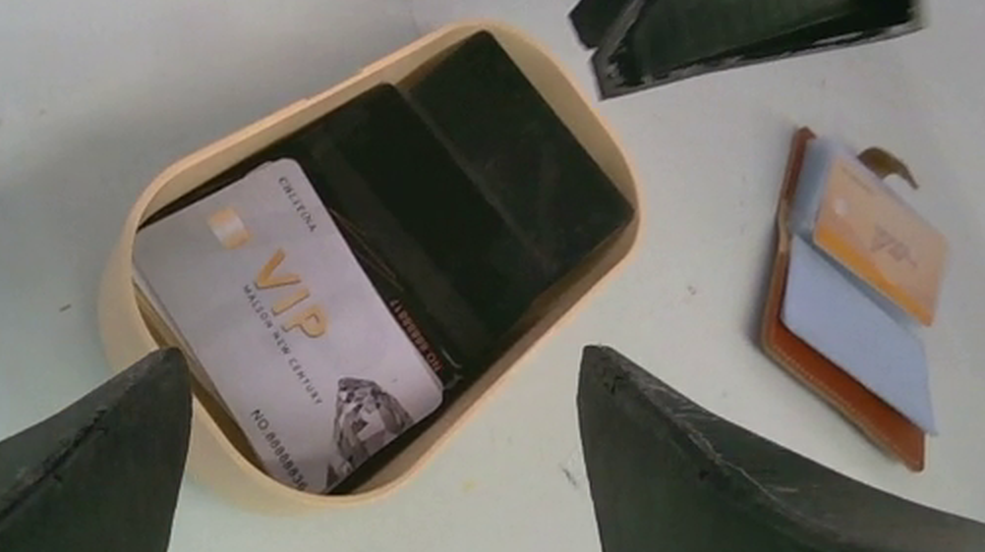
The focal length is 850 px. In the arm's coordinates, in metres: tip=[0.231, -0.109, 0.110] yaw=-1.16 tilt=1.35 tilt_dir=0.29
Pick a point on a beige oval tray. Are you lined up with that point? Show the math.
Beige oval tray: at (223, 466)
Spot straight below the gripper: (250, 448)
Gap right in the picture ≈ -0.003 m
Gap up in the picture ≈ -0.003 m
Picture right, in the arm's axes = (cos(yaw), sin(yaw)) = (cos(-1.16), sin(-1.16)) = (0.399, -0.917)
Picture up, in the arm's axes = (-sin(yaw), cos(yaw)) = (0.917, 0.399)
Move = gap right * picture right + gap up * picture up = -0.003 * (0.399, -0.917) + (-0.003) * (0.917, 0.399) = (-0.004, 0.002) m
New position = tip + move = (0.231, -0.109) + (-0.004, 0.002) = (0.227, -0.107) m
Length of the move = sqrt((-0.004)^2 + 0.002^2) = 0.004 m
Lined up (within 0.02 m)? 0.004 < 0.02, so yes
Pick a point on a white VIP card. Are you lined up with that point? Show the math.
White VIP card: at (256, 285)
Spot straight below the gripper: (250, 448)
Gap right in the picture ≈ 0.002 m
Gap up in the picture ≈ 0.048 m
Picture right, in the arm's axes = (cos(yaw), sin(yaw)) = (cos(-1.16), sin(-1.16)) = (0.399, -0.917)
Picture up, in the arm's axes = (-sin(yaw), cos(yaw)) = (0.917, 0.399)
Move = gap right * picture right + gap up * picture up = 0.002 * (0.399, -0.917) + 0.048 * (0.917, 0.399) = (0.045, 0.017) m
New position = tip + move = (0.231, -0.109) + (0.045, 0.017) = (0.276, -0.092) m
Length of the move = sqrt(0.045^2 + 0.017^2) = 0.048 m
Lined up (within 0.02 m)? 0.048 >= 0.02, so no
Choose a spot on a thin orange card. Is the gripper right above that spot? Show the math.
Thin orange card: at (875, 236)
Spot straight below the gripper: (250, 448)
Gap right in the picture ≈ 0.323 m
Gap up in the picture ≈ 0.145 m
Picture right, in the arm's axes = (cos(yaw), sin(yaw)) = (cos(-1.16), sin(-1.16)) = (0.399, -0.917)
Picture up, in the arm's axes = (-sin(yaw), cos(yaw)) = (0.917, 0.399)
Move = gap right * picture right + gap up * picture up = 0.323 * (0.399, -0.917) + 0.145 * (0.917, 0.399) = (0.262, -0.238) m
New position = tip + move = (0.231, -0.109) + (0.262, -0.238) = (0.493, -0.347) m
Length of the move = sqrt(0.262^2 + (-0.238)^2) = 0.354 m
Lined up (within 0.02 m)? 0.354 >= 0.02, so no
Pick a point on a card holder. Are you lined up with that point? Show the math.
Card holder: at (899, 437)
Spot straight below the gripper: (250, 448)
Gap right in the picture ≈ 0.312 m
Gap up in the picture ≈ 0.045 m
Picture right, in the arm's axes = (cos(yaw), sin(yaw)) = (cos(-1.16), sin(-1.16)) = (0.399, -0.917)
Picture up, in the arm's axes = (-sin(yaw), cos(yaw)) = (0.917, 0.399)
Move = gap right * picture right + gap up * picture up = 0.312 * (0.399, -0.917) + 0.045 * (0.917, 0.399) = (0.166, -0.268) m
New position = tip + move = (0.231, -0.109) + (0.166, -0.268) = (0.397, -0.377) m
Length of the move = sqrt(0.166^2 + (-0.268)^2) = 0.315 m
Lined up (within 0.02 m)? 0.315 >= 0.02, so no
